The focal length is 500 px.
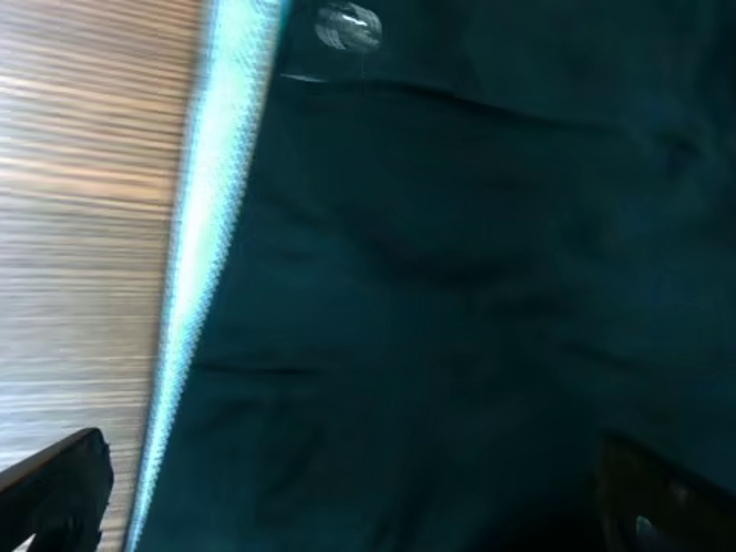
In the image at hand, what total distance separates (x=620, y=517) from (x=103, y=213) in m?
0.164

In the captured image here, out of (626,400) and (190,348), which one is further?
(626,400)

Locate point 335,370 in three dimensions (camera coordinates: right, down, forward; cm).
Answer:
(-1.4, 3.8, 20.2)

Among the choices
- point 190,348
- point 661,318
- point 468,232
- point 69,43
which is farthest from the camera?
point 661,318

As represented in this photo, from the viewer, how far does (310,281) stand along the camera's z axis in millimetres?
190

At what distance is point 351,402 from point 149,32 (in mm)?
154

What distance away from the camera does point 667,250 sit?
0.806ft

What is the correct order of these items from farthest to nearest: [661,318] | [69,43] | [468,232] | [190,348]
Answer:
1. [661,318]
2. [468,232]
3. [190,348]
4. [69,43]

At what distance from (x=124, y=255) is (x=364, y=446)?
0.125 m

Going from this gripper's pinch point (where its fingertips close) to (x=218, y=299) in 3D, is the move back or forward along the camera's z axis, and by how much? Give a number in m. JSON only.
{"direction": "forward", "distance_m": 0.085}

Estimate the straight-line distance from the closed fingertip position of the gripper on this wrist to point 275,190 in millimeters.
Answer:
109

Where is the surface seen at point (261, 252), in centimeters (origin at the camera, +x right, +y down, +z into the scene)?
(-3.9, -0.9, 18.1)

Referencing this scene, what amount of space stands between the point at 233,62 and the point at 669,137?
193 mm

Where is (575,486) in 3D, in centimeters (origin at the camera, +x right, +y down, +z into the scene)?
(10.9, 11.1, 26.4)

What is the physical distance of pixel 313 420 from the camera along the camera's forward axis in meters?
0.204

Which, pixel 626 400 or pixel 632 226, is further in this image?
pixel 626 400

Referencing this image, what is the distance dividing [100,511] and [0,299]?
103mm

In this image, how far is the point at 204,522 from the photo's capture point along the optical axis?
19.9cm

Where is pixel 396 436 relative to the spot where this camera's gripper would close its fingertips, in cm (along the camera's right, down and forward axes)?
(1.6, 3.7, 12.4)

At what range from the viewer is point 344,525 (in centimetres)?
22.2

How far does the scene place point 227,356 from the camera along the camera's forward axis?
18.6 cm

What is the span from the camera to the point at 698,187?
24.2cm

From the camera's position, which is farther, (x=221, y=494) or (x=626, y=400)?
(x=626, y=400)

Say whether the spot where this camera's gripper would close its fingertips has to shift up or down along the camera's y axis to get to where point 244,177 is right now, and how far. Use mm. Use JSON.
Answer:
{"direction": "up", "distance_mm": 68}

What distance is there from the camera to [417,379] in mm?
216

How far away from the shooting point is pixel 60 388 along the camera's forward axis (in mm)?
170

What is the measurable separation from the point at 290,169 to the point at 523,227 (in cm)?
10.3
